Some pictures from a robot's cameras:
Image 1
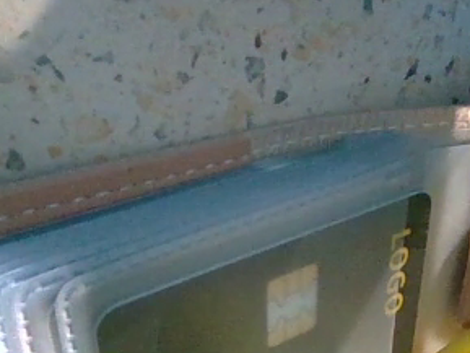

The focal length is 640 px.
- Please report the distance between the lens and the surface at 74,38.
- 7.1 cm
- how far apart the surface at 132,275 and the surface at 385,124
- 5.0 cm
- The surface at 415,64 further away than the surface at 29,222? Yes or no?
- yes
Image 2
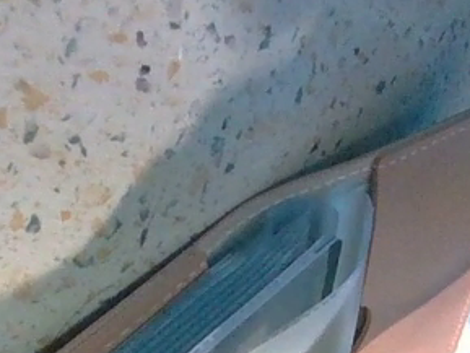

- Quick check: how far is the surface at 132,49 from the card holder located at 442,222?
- 11.3 cm
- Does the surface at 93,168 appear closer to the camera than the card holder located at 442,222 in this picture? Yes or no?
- yes
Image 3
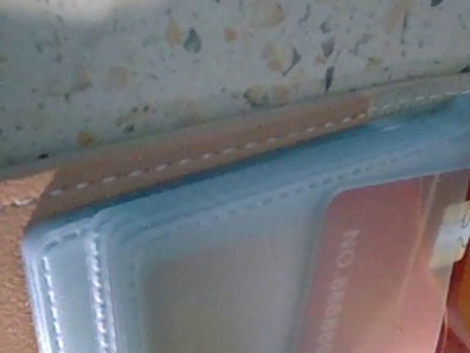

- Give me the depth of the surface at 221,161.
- 7.5 cm
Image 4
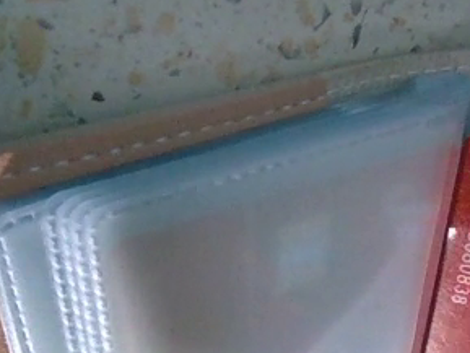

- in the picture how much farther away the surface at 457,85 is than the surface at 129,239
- 2.4 cm
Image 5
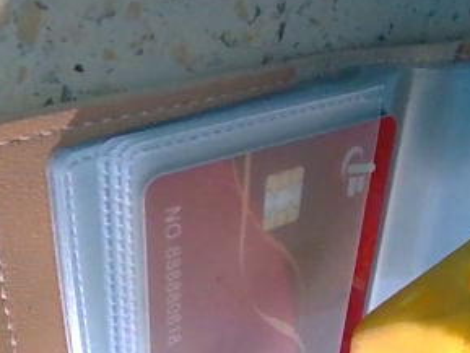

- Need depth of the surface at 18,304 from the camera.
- 9.4 cm
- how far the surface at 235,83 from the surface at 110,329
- 4.5 cm
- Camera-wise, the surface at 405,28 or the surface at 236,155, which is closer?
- the surface at 236,155
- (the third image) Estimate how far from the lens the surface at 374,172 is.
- 8.1 cm
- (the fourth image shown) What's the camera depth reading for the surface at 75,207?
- 6.9 cm
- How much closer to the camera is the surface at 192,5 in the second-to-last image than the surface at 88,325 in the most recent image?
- 2.3 cm
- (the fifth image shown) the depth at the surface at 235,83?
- 10.6 cm
